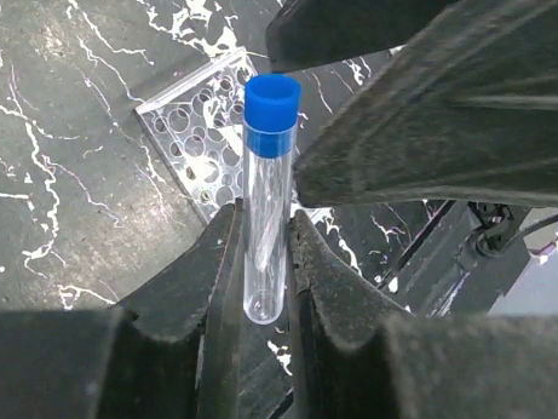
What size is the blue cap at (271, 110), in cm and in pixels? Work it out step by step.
Real size ≈ 1.9 cm
Edge pixels: (269, 158), (273, 74)
Apparent size = √((273 − 269)² + (158 − 74)²) = 84 px
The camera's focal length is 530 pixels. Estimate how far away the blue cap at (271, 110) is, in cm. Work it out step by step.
Depth = focal length × real size ÷ apparent size = 530 × 1.9 ÷ 84 = 12.0 cm
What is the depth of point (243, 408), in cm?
37.3
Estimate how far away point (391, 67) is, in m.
0.091
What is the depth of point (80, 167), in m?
0.318
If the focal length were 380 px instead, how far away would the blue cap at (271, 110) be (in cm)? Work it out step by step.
Depth = focal length × real size ÷ apparent size = 380 × 1.9 ÷ 84 = 8.6 cm
